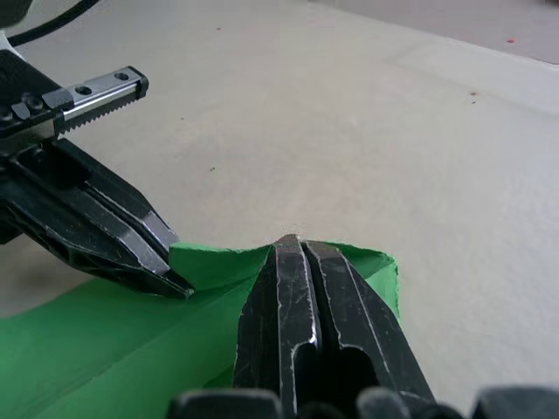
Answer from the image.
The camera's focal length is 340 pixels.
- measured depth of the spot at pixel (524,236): 13.3 cm
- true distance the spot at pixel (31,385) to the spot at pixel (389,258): 13.1 cm
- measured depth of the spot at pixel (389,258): 12.9 cm
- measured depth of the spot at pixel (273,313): 6.3 cm
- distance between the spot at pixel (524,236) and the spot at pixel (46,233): 17.3 cm
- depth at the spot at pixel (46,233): 10.7 cm
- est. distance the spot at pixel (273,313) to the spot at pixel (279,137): 14.2 cm
